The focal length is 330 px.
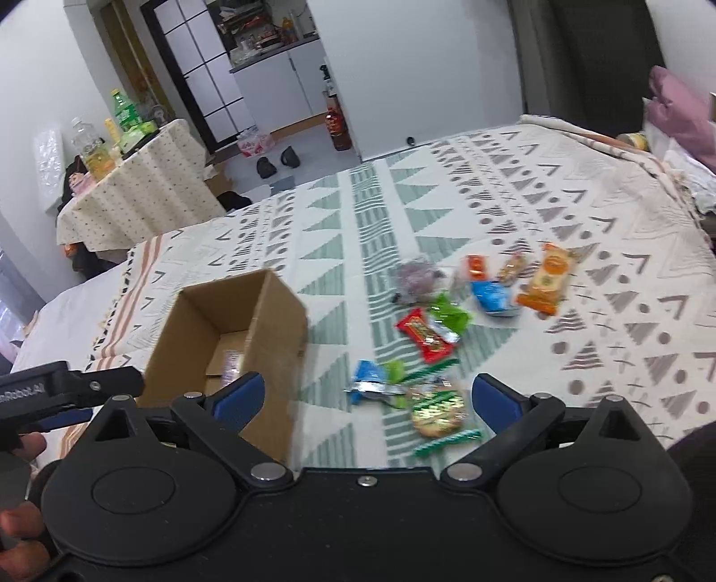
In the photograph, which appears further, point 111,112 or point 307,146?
point 307,146

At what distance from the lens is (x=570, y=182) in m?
0.458

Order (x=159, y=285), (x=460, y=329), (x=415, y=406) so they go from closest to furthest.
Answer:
(x=415, y=406) → (x=460, y=329) → (x=159, y=285)

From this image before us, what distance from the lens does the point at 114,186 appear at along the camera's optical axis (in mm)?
725

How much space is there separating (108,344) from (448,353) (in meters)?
0.680

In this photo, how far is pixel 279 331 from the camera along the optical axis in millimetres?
326

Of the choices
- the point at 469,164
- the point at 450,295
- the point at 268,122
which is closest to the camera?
the point at 450,295

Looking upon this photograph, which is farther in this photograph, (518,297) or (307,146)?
(307,146)

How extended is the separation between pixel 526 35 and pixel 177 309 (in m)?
1.704

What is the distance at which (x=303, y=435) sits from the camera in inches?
12.35

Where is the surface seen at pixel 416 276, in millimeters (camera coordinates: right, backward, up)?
(53, -360, 19)

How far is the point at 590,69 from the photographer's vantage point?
0.482 metres

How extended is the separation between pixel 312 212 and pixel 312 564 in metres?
0.633

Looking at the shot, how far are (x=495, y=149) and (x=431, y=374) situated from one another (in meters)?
0.499

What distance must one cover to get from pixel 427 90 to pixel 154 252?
138.8 cm

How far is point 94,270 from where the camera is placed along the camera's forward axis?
45.44 inches

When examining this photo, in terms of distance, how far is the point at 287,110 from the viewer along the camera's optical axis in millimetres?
2445

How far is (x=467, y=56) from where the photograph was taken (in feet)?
4.129

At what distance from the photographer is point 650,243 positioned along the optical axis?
324 mm

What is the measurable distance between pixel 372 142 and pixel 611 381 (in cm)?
160.7

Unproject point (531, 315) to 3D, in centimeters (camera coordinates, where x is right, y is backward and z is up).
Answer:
(17.8, -33.0, -2.3)

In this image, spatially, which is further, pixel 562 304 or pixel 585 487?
pixel 562 304

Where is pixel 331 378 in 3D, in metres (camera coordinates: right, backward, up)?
(-0.039, -0.354, -0.092)
